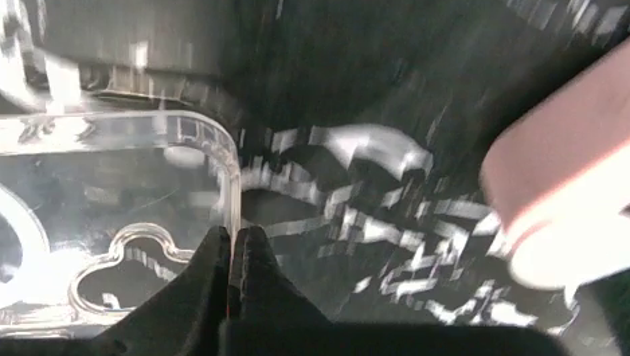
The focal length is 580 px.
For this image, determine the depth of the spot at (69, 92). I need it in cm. 11.9 cm
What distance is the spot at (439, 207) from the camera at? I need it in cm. 16.1 cm
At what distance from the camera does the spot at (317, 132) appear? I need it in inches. 5.3 in
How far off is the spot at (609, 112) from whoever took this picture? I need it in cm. 11.5 cm
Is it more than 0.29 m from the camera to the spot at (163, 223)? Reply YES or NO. NO
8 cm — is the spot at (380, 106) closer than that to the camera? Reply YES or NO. NO
